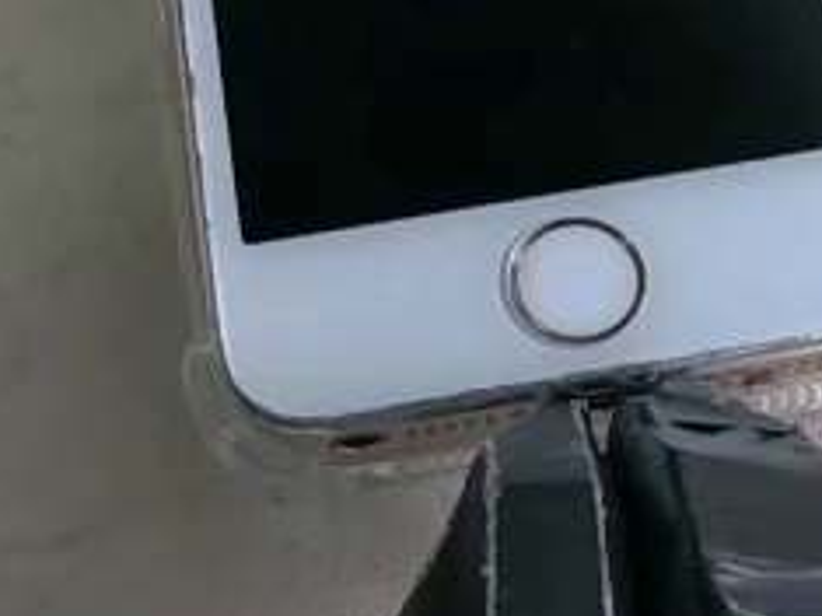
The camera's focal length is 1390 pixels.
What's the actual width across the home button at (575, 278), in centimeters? Something like 1.1 cm.
